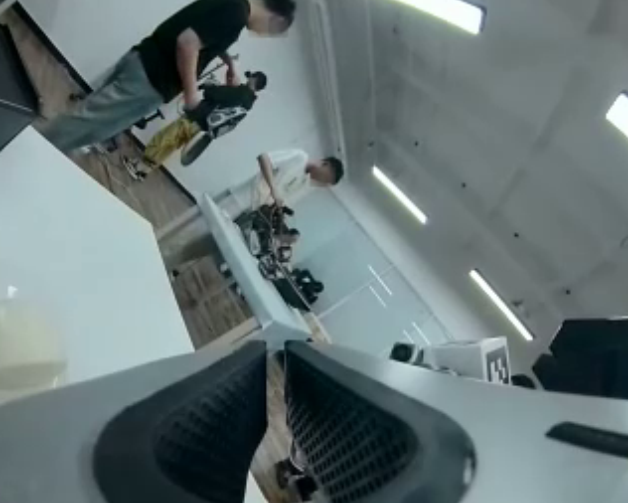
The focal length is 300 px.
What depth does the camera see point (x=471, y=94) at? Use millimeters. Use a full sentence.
Measured from the camera, point (x=471, y=94) is 2992 mm away.
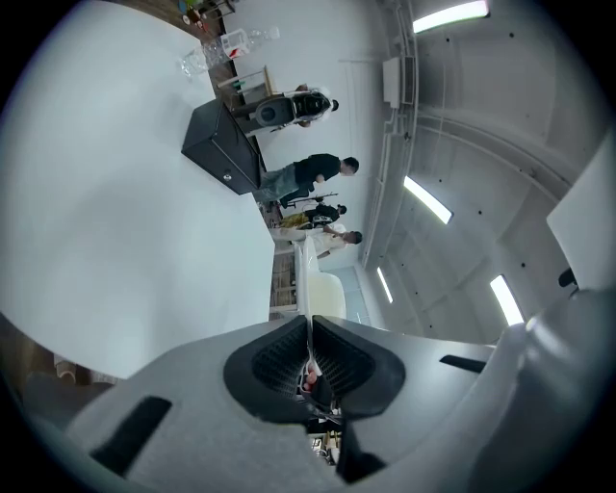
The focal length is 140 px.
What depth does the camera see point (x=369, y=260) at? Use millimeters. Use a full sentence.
Measured from the camera, point (x=369, y=260) is 4919 mm away.
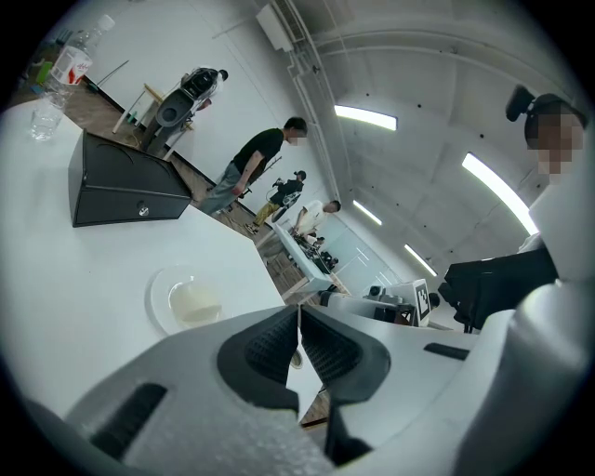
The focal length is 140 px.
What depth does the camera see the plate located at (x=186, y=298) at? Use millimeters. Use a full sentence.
Measured from the camera, the plate located at (x=186, y=298) is 185 mm away.
